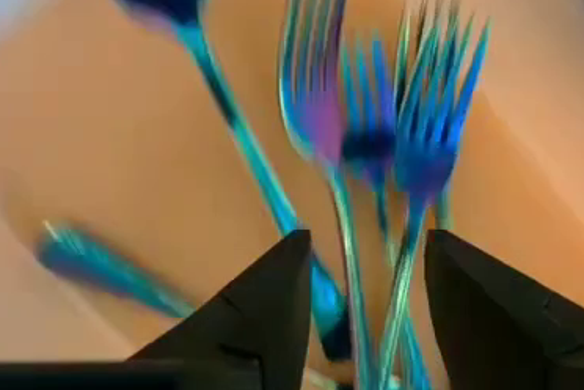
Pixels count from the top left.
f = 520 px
Teleop check — nudging the hand 130 millimetres forward, would it still be short of the teal-blue forks at 366,95? No.
Gripper-frame vertical error to the teal-blue forks at 366,95? (in mm) Up: 17 millimetres.
